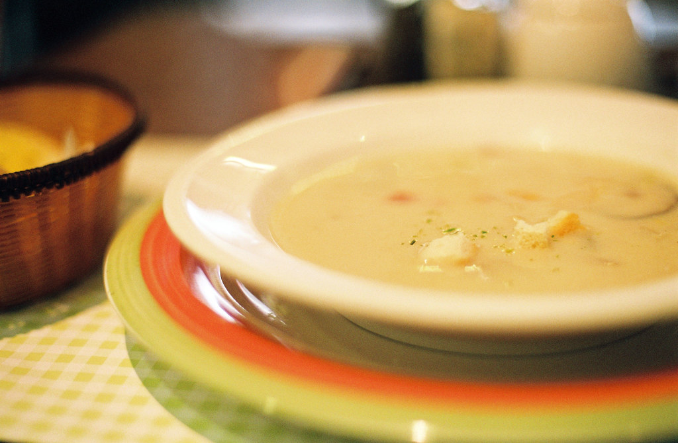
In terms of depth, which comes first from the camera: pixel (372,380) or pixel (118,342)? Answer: Pixel (372,380)
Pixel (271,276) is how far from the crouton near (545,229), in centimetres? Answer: 9.9 centimeters
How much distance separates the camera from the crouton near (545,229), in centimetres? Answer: 30.0 centimeters
